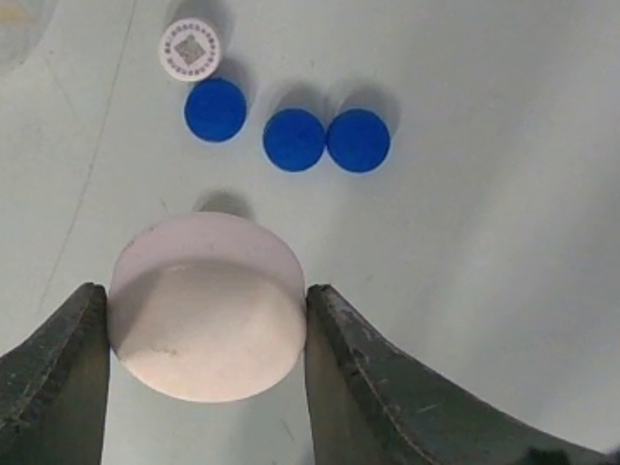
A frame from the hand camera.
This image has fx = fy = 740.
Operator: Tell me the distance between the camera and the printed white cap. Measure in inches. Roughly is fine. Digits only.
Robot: 13
